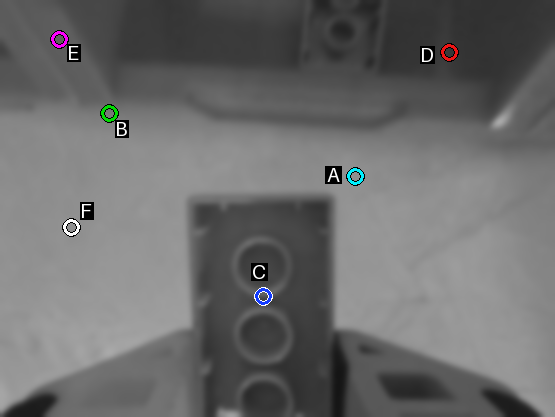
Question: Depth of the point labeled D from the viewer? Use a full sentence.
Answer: The depth of the point labeled D is 17.1 centimetres.

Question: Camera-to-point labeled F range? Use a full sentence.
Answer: The point labeled F has a depth from the camera of 19.6 centimetres.

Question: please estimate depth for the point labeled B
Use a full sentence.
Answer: From the viewpoint of this photo, the point labeled B is 19.0 centimetres away.

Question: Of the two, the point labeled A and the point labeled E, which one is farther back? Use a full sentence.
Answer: As for the point labeled A and the point labeled E, the farther away is the point labeled A.

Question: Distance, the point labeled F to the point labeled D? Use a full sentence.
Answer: The real-world distance between the point labeled F and the point labeled D is approximately 20.2 centimetres.

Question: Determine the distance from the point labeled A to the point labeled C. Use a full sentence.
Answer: The actual distance between the point labeled A and the point labeled C is close to 11.4 centimetres.

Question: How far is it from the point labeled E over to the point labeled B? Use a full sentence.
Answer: The straight-line distance between the point labeled E and the point labeled B is 8.2 centimetres.

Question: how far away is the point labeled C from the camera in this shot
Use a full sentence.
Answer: Measured from the camera, the point labeled C is 8.7 centimetres away.

